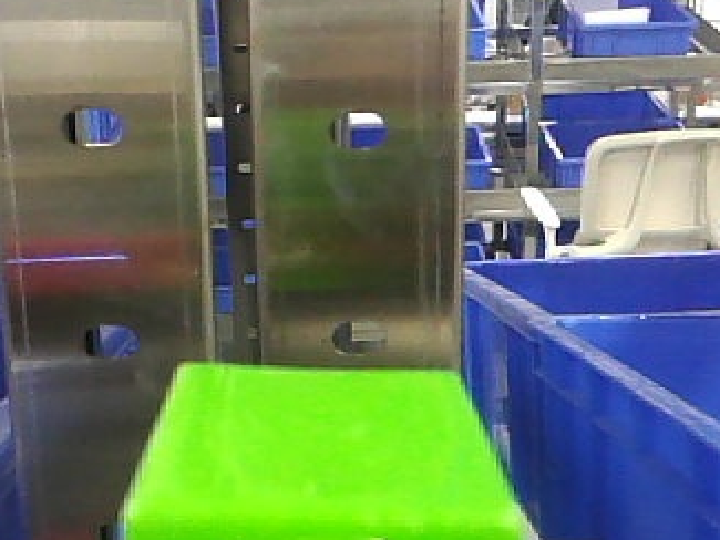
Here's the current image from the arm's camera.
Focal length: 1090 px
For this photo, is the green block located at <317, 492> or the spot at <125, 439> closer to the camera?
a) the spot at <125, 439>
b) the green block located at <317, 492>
b

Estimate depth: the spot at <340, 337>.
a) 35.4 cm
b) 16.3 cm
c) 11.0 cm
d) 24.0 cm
d

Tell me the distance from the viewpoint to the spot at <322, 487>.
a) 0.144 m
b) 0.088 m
b

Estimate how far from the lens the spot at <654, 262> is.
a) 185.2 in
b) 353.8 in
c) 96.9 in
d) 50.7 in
d

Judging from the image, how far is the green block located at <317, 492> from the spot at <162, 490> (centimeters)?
1.2 cm.

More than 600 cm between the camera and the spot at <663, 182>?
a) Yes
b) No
b

